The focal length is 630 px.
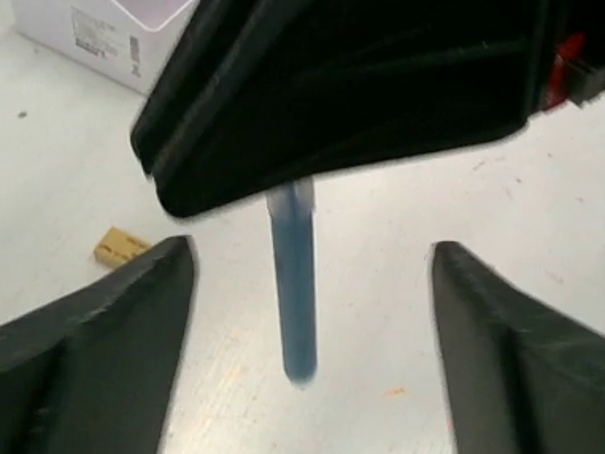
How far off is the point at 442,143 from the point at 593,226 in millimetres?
437

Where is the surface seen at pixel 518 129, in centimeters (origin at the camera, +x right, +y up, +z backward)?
(4.7, 2.1, -13.2)

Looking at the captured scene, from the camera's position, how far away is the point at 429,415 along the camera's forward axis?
400 mm

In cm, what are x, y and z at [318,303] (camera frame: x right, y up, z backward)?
(1.2, -5.3, -44.0)

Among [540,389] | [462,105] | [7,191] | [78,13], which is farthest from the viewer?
[78,13]

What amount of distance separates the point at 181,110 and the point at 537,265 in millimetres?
412

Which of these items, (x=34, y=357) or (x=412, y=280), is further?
(x=412, y=280)

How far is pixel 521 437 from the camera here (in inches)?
3.13

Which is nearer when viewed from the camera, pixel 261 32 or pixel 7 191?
pixel 261 32

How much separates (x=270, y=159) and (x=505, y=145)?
18.49 inches

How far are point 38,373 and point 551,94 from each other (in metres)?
0.112

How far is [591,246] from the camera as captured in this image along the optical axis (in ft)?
1.640

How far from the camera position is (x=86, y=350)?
94 mm

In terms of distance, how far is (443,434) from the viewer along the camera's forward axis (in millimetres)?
395

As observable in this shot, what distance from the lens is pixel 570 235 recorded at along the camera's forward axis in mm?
503

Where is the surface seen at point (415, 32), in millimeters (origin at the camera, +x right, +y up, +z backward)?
(22, 38, -118)

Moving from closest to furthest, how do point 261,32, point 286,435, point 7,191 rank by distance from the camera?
point 261,32 → point 286,435 → point 7,191

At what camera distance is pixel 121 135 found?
0.486 metres

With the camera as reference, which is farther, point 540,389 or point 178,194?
point 178,194

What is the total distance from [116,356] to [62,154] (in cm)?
39.7

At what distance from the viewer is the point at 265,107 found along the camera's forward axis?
0.116 m

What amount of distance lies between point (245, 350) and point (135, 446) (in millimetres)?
291

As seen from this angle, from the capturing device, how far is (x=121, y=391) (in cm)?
10.8
